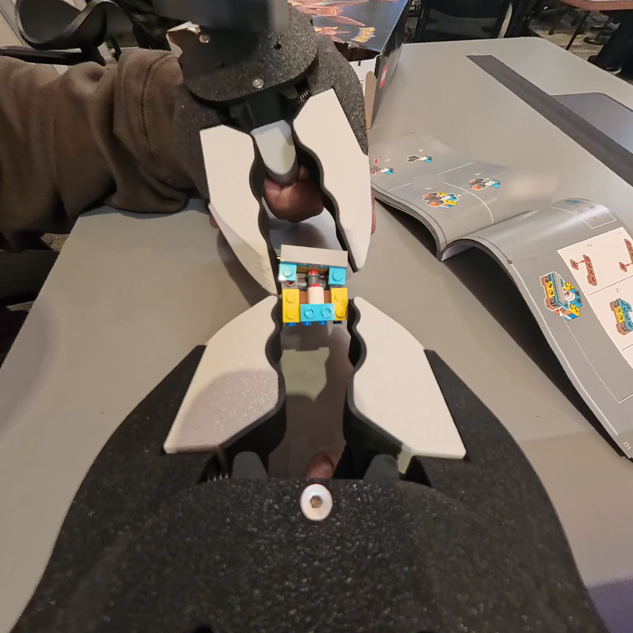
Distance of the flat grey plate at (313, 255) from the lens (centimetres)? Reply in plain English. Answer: From the lens, the flat grey plate at (313, 255) is about 13 cm away.
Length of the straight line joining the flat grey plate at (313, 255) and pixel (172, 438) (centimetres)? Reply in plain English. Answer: In the real scene, the flat grey plate at (313, 255) and pixel (172, 438) are separated by 9 cm, point to point.
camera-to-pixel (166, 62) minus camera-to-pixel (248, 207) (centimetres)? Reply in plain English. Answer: With pixel (248, 207) set to zero depth, pixel (166, 62) sits at 7 cm.
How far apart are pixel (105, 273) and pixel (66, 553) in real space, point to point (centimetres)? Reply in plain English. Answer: The vector from pixel (105, 273) to pixel (66, 553) has a length of 23 cm.
